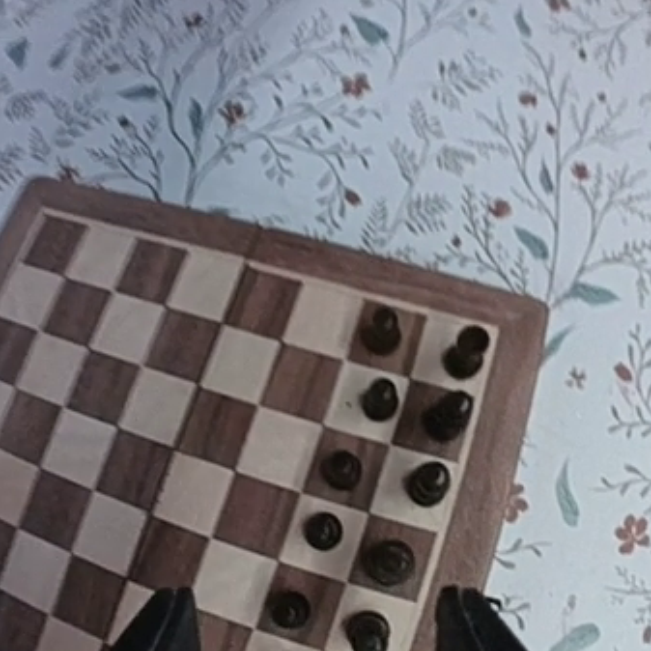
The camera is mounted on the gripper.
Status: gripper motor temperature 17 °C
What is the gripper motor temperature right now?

17 °C

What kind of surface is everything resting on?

It rests on a pale surface with a floral pattern of leafy branches and small reddish flowers.

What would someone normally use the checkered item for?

It is normally used for playing chess.

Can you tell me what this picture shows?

It shows part of a wooden chessboard with dark pieces lined up along one side, lying on a pale floral-patterned surface, with dark gripper tips at the bottom edge.

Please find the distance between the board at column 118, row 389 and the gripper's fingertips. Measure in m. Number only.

0.22

